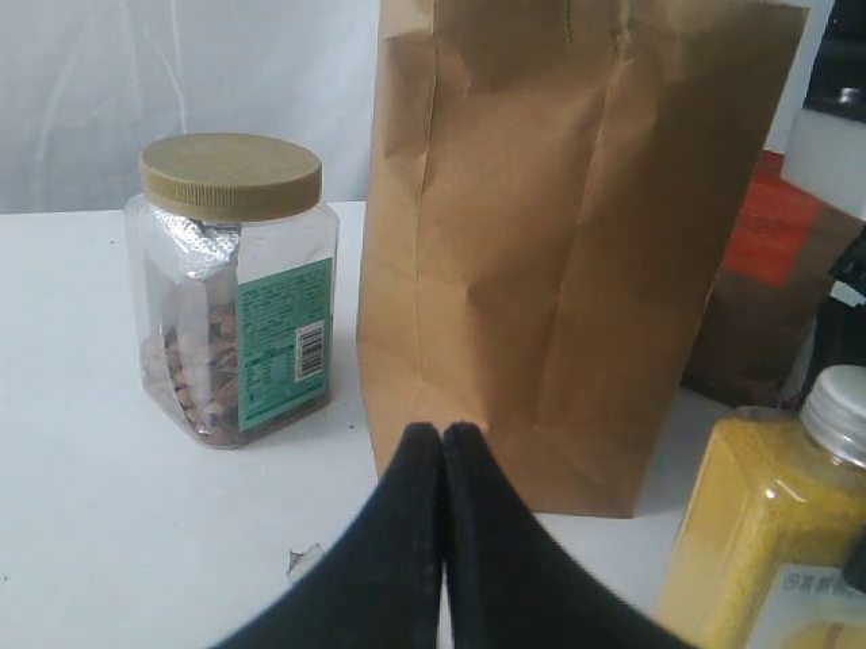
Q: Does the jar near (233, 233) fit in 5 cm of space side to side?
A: no
